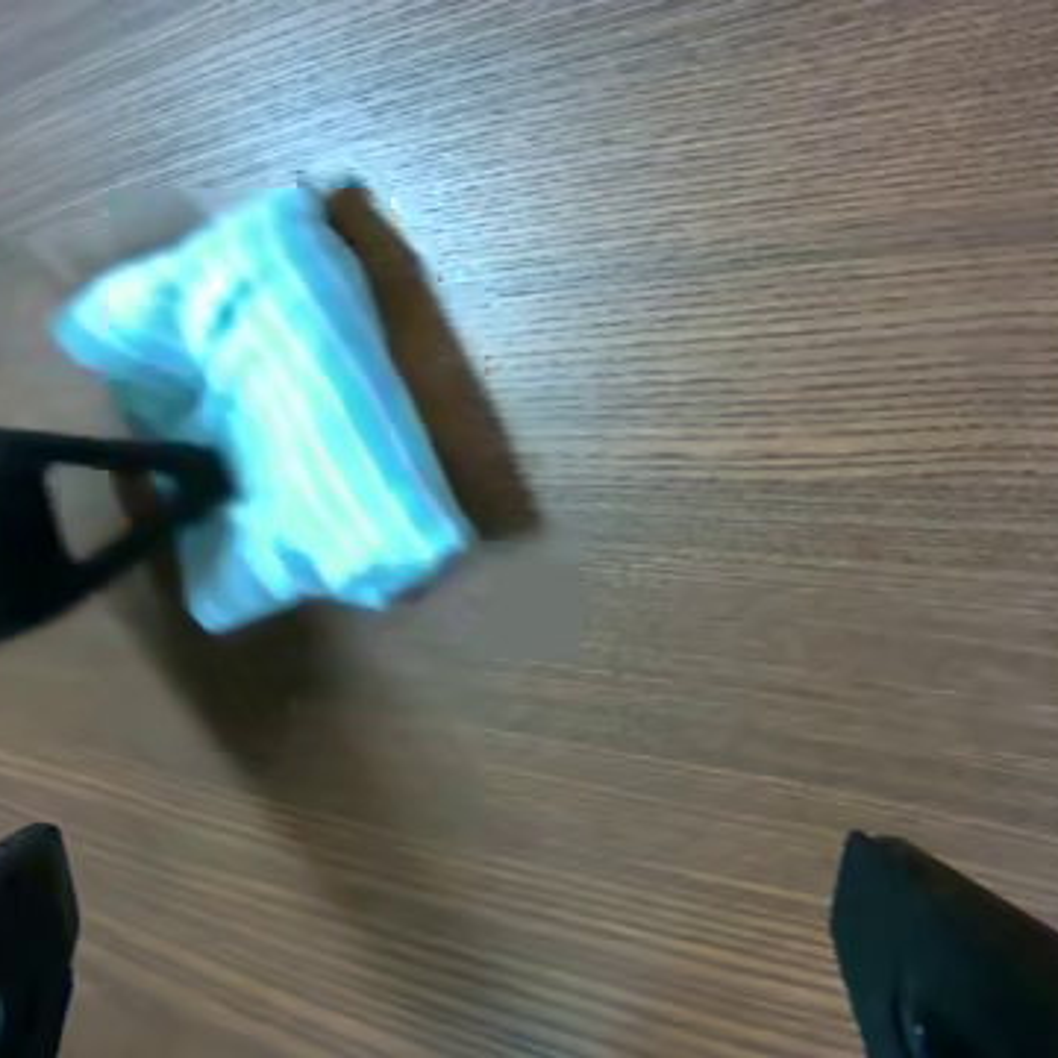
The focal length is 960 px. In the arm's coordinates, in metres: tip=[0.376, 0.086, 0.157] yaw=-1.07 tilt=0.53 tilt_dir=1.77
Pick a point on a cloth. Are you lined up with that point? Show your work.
Cloth: at (227, 327)
Spot straight below the gripper: (810, 507)
Offset right in the picture ≈ -0.168 m
Offset up in the picture ≈ 0.038 m
Picture right, in the arm's axes = (cos(yaw), sin(yaw)) = (cos(-1.07), sin(-1.07)) = (0.480, -0.877)
Picture up, in the arm's axes = (-sin(yaw), cos(yaw)) = (0.877, 0.480)
Move = offset right × picture right + offset up × picture up = -0.168 × (0.480, -0.877) + 0.038 × (0.877, 0.480) = (-0.047, 0.166) m
Target = tip + move = (0.376, 0.086) + (-0.047, 0.166) = (0.329, 0.252) m
Distance to move = √((-0.047)² + 0.166²) = 0.173 m
Lined up (within 0.02 m)? 0.173 ≥ 0.02, so no
